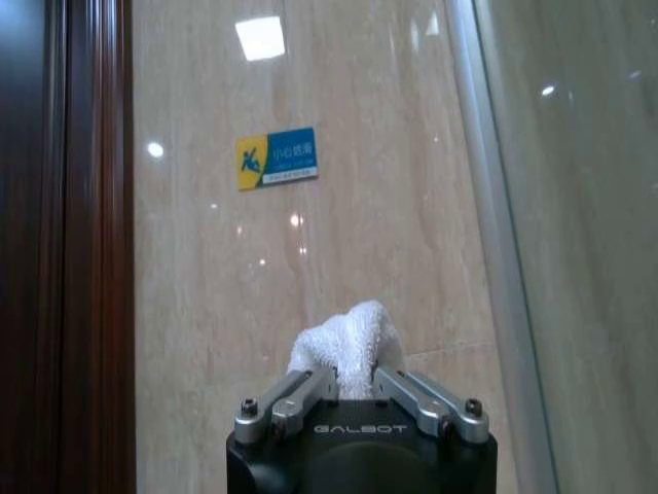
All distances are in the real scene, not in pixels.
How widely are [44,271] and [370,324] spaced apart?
661 millimetres

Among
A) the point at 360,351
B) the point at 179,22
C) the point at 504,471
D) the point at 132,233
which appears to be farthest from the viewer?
the point at 179,22

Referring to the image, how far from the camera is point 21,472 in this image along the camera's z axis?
0.538 m

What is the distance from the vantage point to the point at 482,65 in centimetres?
48.8

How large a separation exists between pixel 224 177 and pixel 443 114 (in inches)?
13.35

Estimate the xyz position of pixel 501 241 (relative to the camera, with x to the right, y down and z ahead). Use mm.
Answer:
(226, -11, 452)

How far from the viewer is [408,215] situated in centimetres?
48.7

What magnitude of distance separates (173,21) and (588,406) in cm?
74.2

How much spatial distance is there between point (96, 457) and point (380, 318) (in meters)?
0.451

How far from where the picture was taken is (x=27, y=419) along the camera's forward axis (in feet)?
1.802

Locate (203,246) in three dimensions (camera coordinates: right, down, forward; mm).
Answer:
(-190, -6, 489)

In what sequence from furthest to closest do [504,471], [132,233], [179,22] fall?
[179,22], [132,233], [504,471]

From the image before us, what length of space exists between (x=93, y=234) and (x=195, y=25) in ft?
0.964

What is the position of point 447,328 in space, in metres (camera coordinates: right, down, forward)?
(0.157, 0.079, 0.461)

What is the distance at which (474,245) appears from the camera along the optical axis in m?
0.477

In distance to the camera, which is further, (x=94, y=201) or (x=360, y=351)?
(x=94, y=201)

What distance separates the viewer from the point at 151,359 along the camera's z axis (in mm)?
465

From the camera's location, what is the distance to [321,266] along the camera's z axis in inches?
18.90

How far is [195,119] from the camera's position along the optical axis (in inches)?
20.48

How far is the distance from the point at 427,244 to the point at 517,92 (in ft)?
0.672

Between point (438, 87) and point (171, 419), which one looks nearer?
point (171, 419)

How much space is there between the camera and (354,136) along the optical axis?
510 millimetres

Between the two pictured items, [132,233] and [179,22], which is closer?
[132,233]
